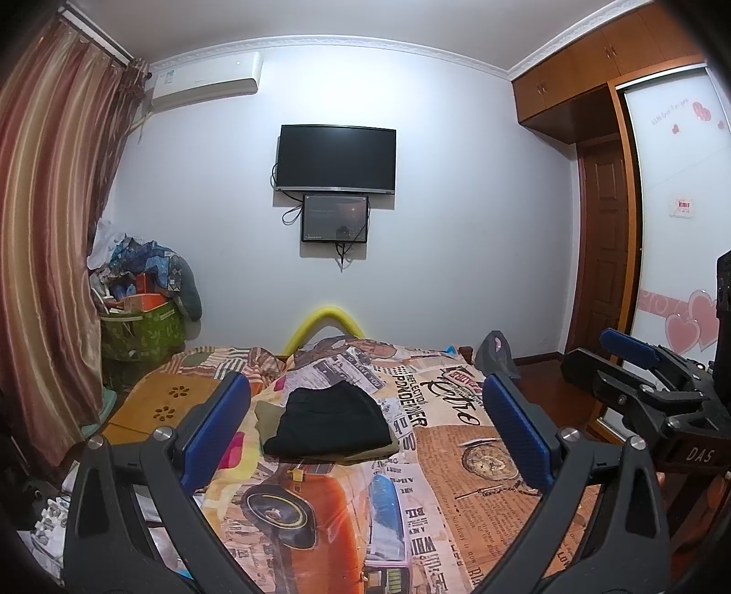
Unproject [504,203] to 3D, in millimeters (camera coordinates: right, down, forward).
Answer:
(1029, -682, 1838)

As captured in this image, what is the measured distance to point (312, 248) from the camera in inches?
66.92

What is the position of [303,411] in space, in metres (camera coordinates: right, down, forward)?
(-0.153, 0.282, 0.628)

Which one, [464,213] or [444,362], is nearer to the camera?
[444,362]

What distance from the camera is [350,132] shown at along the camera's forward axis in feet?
5.045

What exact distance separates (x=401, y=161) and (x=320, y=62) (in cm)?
96.1

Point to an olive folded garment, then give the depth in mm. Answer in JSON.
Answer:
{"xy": [366, 453], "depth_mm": 520}

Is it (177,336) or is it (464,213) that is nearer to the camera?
(177,336)

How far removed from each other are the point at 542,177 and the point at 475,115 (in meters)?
0.765

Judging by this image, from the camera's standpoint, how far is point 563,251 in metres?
2.007

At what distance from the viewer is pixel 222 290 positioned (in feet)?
5.396

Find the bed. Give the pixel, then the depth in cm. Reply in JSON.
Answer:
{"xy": [494, 462], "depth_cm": 46.3}

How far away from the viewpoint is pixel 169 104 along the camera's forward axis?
4.306 feet

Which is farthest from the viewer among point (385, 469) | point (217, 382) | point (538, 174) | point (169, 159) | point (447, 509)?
point (538, 174)

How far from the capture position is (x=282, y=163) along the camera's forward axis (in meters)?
1.510

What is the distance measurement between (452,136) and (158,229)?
84.09 inches

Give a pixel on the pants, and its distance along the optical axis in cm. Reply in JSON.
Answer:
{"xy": [328, 423], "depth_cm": 59.1}

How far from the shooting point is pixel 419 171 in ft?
5.593

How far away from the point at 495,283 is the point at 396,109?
143.0 centimetres

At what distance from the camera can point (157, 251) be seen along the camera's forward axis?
132.3 cm
